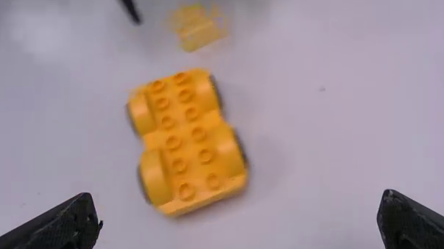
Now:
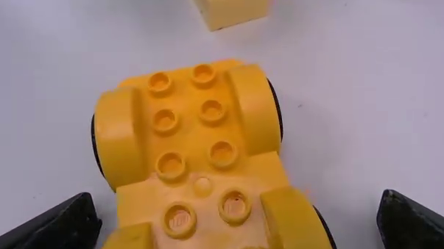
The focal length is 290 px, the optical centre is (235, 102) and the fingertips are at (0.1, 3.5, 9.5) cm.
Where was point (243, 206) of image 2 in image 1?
[201, 134]
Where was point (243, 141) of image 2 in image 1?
[199, 106]
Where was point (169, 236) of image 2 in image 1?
[169, 149]
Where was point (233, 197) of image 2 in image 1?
[197, 131]
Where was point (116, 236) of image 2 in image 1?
[145, 152]
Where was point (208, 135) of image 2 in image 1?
[183, 106]
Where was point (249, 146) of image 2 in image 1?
[202, 108]
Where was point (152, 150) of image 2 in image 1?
[157, 116]
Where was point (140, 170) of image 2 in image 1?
[153, 126]
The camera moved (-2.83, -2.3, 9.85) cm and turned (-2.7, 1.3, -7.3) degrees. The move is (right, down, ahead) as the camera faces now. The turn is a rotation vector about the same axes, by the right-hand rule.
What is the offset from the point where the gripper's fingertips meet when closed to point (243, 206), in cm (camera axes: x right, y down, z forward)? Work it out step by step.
Match in image 1: (201, 134)
Lens distortion: small
Corrected for the turn = (201, 134) rotated by (2.7, -1.3, 7.3) degrees = (192, 115)
Shift in y = 115 - 206 = -91 px
Pixels from centre = 115 - 102 = 13 px
Depth = (focal length · move down - pixels from centre · move ahead) / shift = (290 · (-2.3) - 13 · 9.85) / (-91) = (-667 - 128.05) / (-91) = -795.05 / (-91) = 8.7 cm
Right of the camera = (x - centre x) · depth / focal length = (243 - 235) · 8.7 / 290 = 0.2 cm
Down from the camera = (y - centre y) · depth / focal length = (206 - 102) · 8.7 / 290 = 3.1 cm
Offset = (right, down, depth) - fingertips = (0.2, 3.1, 8.7) - (0.1, 3.5, 9.5) = (0.1, -0.4, -0.8) cm
If I closed now, would that point be between the fingertips? yes
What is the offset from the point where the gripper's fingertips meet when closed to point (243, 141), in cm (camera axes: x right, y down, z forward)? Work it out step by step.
Match in image 1: (199, 106)
Lens distortion: small
Corrected for the turn = (199, 106) rotated by (2.7, -1.3, 7.3) degrees = (193, 87)
Shift in y = 87 - 141 = -54 px
Pixels from centre = 87 - 102 = -15 px
Depth = (focal length · move down - pixels from centre · move ahead) / shift = (290 · (-2.3) - (-15) · 9.85) / (-54) = (-667 - (-147.75)) / (-54) = -519.25 / (-54) = 9.6 cm
Right of the camera = (x - centre x) · depth / focal length = (243 - 235) · 9.6 / 290 = 0.3 cm
Down from the camera = (y - centre y) · depth / focal length = (141 - 102) · 9.6 / 290 = 1.3 cm
Offset = (right, down, depth) - fingertips = (0.3, 1.3, 9.6) - (0.1, 3.5, 9.5) = (0.2, -2.2, 0.1) cm
If I closed now, would that point be between the fingertips? no
